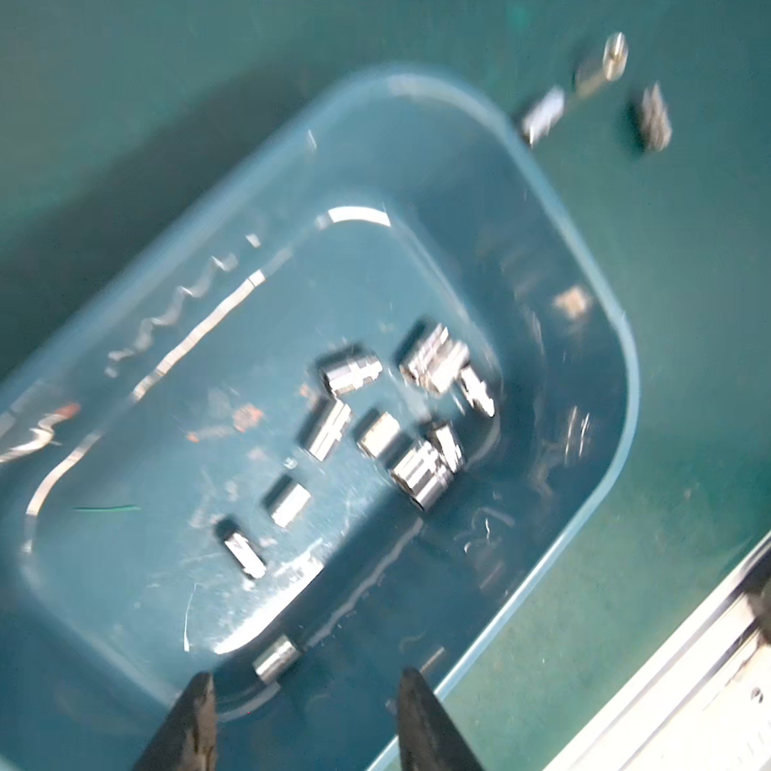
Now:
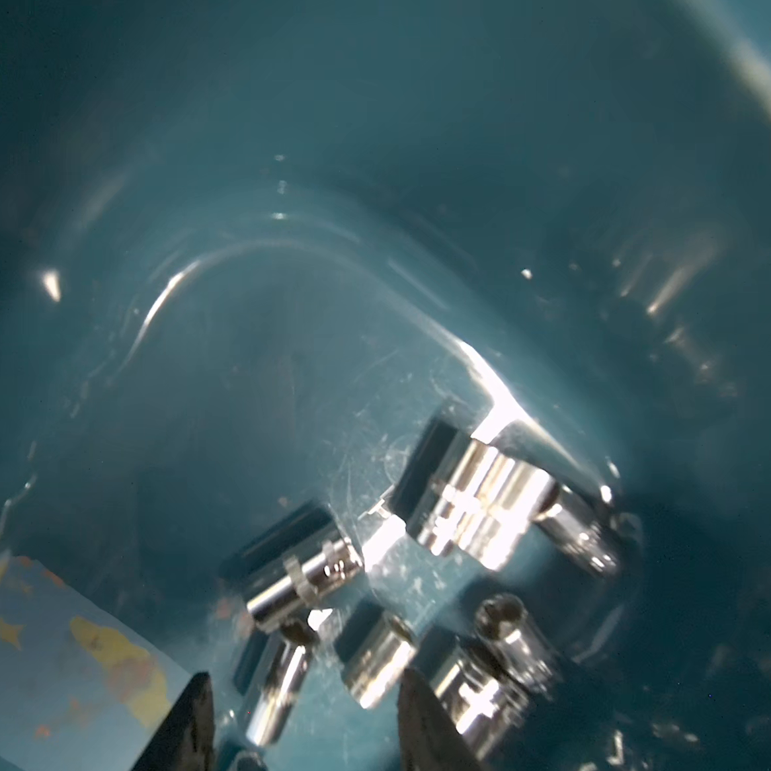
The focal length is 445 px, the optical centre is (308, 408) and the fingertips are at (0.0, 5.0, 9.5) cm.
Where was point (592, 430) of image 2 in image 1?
[488, 337]
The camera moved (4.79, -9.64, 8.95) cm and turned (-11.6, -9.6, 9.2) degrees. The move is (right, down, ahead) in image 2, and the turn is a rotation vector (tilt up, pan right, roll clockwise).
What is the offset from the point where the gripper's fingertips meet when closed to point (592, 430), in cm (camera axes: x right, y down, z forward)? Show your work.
In image 1: (488, 337)
Lens distortion: small
Without the rotation = (488, 337) rotated by (11.6, 9.6, -9.2) degrees = (573, 189)
Parallax in y = 189 − 430 = -241 px
Pixels from centre = 189 − 408 = -219 px
Depth = (focal length × move down − pixels from centre × move ahead) / parallax = (445 × (-9.64) − (-219) × 8.95) / (-241) = (-4289.8 − (-1960.05)) / (-241) = -2329.75 / (-241) = 9.7 cm
Right of the camera = (x − centre x) × depth / focal length = (592 − 308) × 9.7 / 445 = 6.2 cm
Down from the camera = (y − centre y) × depth / focal length = (430 − 408) × 9.7 / 445 = 0.5 cm
Offset = (right, down, depth) − fingertips = (6.2, 0.5, 9.7) − (0.0, 5.0, 9.5) = (6.2, -4.5, 0.2) cm
Would the fingertips close on that exact spot? no
